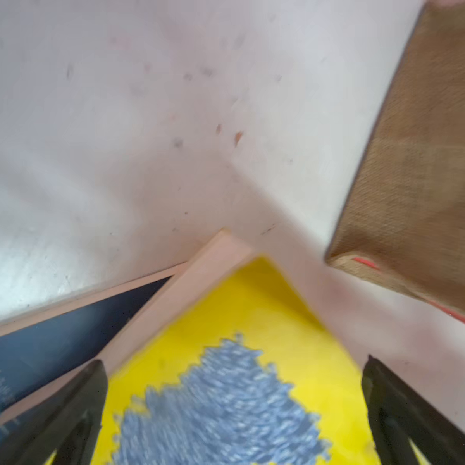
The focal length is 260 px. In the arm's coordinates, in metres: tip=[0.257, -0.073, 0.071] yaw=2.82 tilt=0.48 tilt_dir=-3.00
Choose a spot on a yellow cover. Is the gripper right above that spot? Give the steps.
Yellow cover: pixel (201, 365)
Spot straight below the gripper: (216, 348)
Error right in the picture ≈ -0.007 m
Error up in the picture ≈ -0.009 m
Picture right, in the arm's axes = (cos(yaw), sin(yaw)) = (cos(2.82), sin(2.82)) = (-0.949, 0.316)
Picture up, in the arm's axes = (-sin(yaw), cos(yaw)) = (-0.316, -0.949)
Move = error right × picture right + error up × picture up = -0.007 × (-0.949, 0.316) + (-0.009) × (-0.316, -0.949) = (0.009, 0.006) m
New position = tip + move = (0.257, -0.073) + (0.009, 0.006) = (0.266, -0.067) m
Distance to move = √(0.009² + 0.006²) = 0.011 m
Lined up (within 0.02 m)? 0.011 < 0.02, so yes
